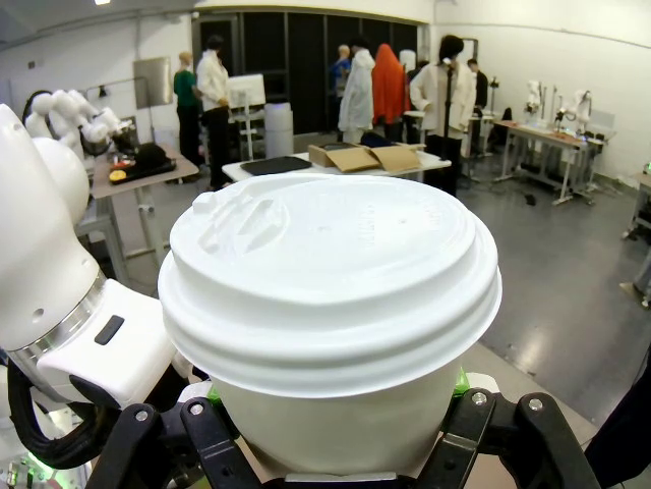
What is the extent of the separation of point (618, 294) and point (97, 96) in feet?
23.300

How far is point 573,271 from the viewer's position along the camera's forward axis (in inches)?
102.16

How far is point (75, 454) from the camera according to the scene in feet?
0.526

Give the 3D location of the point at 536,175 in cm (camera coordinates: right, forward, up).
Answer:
(290.3, 445.9, 106.8)

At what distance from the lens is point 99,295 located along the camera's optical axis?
7.41 inches

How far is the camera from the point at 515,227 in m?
3.304

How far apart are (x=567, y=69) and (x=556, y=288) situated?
15.419 ft

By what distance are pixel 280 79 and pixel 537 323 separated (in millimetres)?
5986

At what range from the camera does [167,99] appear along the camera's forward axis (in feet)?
17.861

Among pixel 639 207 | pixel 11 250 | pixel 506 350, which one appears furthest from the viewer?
pixel 639 207

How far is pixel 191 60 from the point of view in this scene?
4203 millimetres

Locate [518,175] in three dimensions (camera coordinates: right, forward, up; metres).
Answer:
(2.763, 4.750, 1.113)

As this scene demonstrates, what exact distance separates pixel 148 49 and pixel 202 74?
7.731 ft

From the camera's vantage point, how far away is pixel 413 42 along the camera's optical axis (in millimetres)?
7169

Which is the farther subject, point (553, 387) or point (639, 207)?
point (639, 207)

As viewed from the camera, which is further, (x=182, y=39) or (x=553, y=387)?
(x=182, y=39)

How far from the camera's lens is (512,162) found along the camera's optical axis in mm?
5031

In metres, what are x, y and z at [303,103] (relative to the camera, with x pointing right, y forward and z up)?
(-0.412, 6.661, 2.846)

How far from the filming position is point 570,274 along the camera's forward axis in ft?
8.404

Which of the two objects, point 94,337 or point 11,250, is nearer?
point 11,250

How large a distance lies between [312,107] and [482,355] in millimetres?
6062

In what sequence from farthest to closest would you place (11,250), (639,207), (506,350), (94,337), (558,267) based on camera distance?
(639,207) > (558,267) > (506,350) > (94,337) > (11,250)

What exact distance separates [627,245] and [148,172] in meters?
4.287
